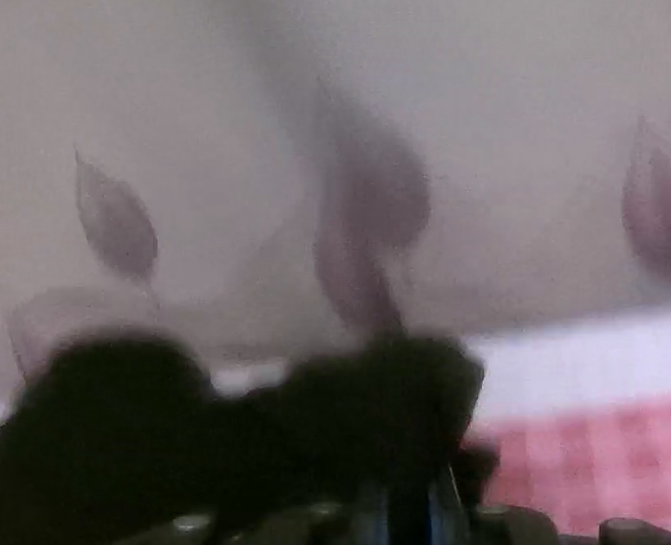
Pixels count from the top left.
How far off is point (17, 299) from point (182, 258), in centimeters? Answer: My estimate is 14.6 cm.
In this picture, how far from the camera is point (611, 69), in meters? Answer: Maybe 0.266 m.
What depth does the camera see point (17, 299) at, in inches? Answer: That's 16.0 in.
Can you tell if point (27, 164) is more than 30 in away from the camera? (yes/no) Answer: no
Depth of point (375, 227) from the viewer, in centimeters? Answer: Around 32.6 cm.
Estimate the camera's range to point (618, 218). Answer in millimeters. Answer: It's roughly 297 mm from the lens.
